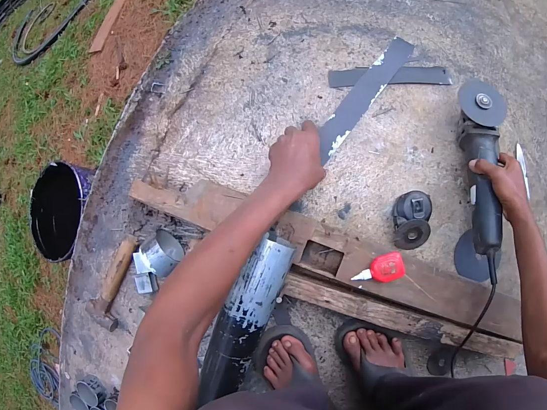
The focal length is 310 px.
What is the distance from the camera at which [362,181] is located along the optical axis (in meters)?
0.49

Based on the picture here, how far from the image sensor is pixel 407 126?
0.48 meters

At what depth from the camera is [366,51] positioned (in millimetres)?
489

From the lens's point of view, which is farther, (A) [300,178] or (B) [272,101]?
(B) [272,101]

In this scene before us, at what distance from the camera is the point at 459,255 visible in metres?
0.45

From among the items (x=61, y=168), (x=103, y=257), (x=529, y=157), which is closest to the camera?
(x=529, y=157)

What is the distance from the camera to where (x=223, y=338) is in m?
0.40

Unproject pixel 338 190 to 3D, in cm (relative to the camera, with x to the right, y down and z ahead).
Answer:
(10.6, -2.5, 49.6)

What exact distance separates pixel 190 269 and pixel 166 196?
21.9cm

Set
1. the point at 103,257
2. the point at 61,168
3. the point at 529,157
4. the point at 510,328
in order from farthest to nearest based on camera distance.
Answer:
the point at 61,168 → the point at 103,257 → the point at 529,157 → the point at 510,328

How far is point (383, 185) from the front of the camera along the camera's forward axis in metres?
0.48

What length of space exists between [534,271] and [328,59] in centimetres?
47.5

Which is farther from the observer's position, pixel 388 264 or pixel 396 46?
pixel 396 46

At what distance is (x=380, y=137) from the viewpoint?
486 mm

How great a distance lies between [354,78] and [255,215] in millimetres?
320

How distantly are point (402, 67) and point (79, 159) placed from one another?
3.537 ft

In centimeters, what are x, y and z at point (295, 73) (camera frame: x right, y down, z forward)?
(3.2, -23.6, 51.1)

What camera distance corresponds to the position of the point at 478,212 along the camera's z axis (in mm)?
385

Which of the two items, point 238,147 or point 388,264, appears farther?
point 238,147

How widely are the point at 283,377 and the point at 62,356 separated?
563 mm

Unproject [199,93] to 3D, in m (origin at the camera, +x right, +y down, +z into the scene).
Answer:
(-0.142, -0.207, 0.535)

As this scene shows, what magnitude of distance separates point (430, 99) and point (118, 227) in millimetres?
627

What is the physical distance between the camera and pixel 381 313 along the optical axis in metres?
0.42
